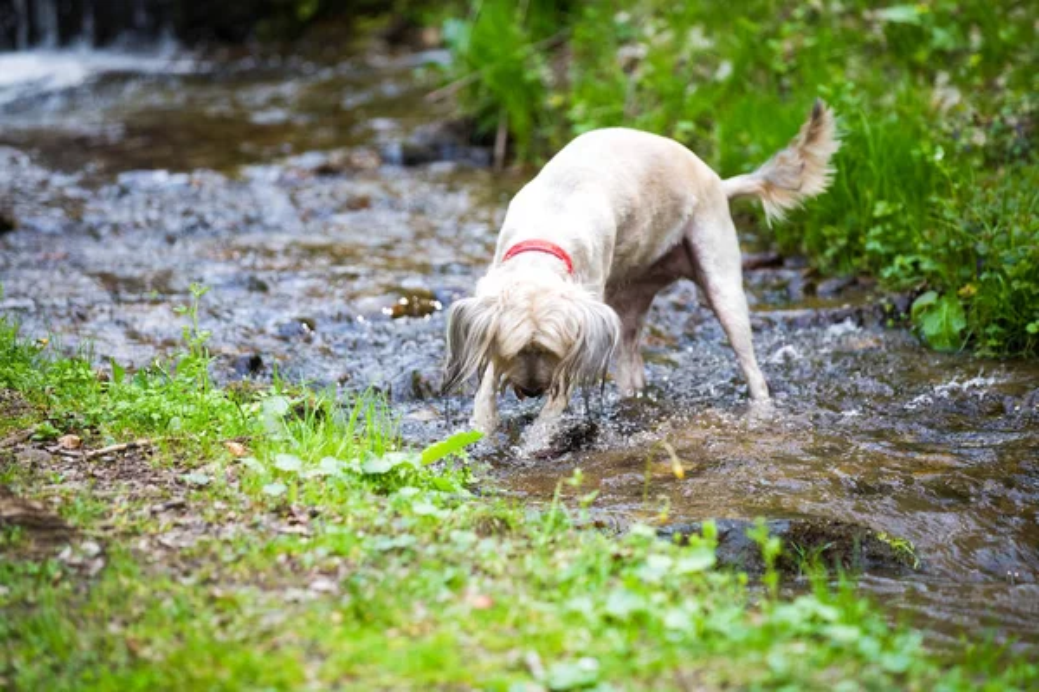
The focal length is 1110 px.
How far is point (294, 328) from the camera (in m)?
6.742
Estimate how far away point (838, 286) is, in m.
7.414
